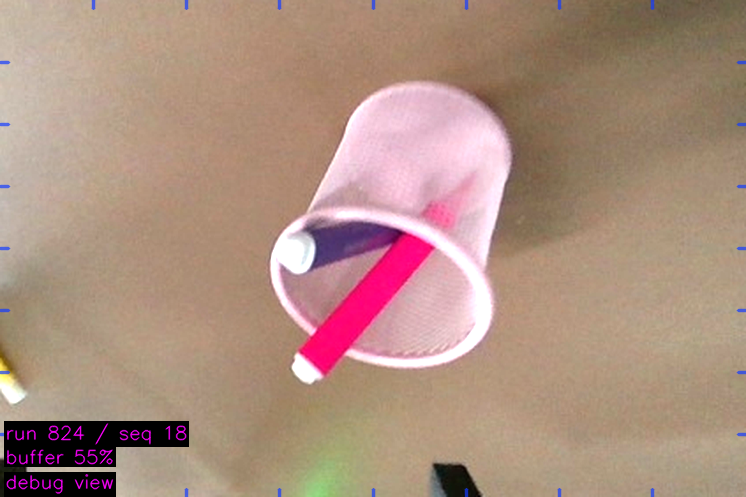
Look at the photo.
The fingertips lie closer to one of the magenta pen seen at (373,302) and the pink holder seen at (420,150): the magenta pen.
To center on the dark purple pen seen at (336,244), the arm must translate right.
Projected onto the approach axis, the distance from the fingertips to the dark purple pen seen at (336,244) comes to 3 inches.
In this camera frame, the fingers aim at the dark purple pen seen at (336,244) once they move up.
